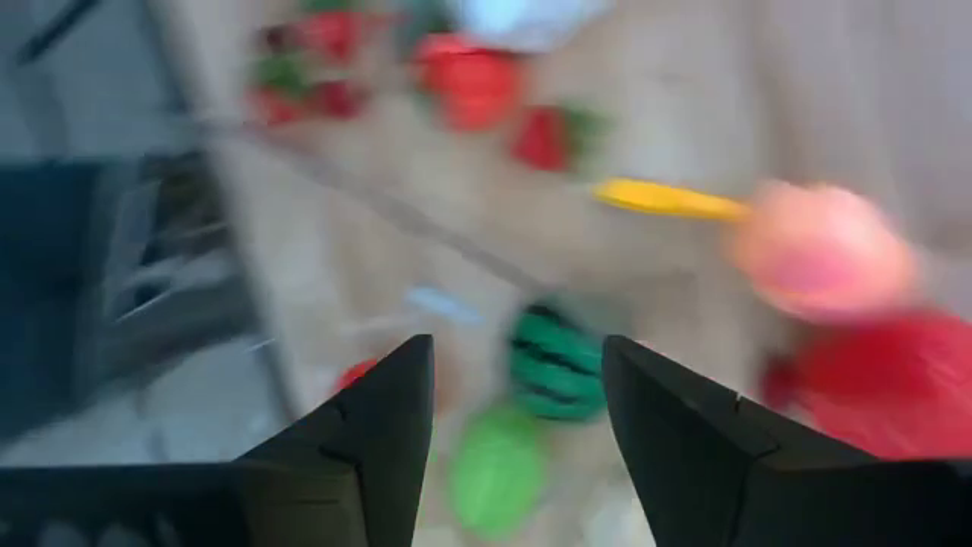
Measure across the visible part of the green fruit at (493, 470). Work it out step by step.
True span ≈ 5.2 cm
Edges: (457, 452), (539, 493)
Span in pixels = sqrt((539 - 457)^2 + (493 - 452)^2) = 92 px
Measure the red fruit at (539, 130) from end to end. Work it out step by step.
True span ≈ 2.8 cm
Edges: (539, 107), (539, 169)
Span in pixels = 169 - 107 = 62 px
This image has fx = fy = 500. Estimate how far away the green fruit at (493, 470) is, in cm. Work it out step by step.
Depth = focal length * true span / span in pixels = 500 * 5.2 / 92 = 28.3 cm
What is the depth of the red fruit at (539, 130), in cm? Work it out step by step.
Depth = focal length * true span / span in pixels = 500 * 2.8 / 62 = 22.6 cm
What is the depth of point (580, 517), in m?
0.279
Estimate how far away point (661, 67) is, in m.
0.228
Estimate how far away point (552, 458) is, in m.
0.280
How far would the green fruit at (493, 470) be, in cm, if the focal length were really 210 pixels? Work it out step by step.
Depth = focal length * true span / span in pixels = 210 * 5.2 / 92 = 11.9 cm
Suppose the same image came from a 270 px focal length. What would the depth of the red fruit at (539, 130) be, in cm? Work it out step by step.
Depth = focal length * true span / span in pixels = 270 * 2.8 / 62 = 12.2 cm
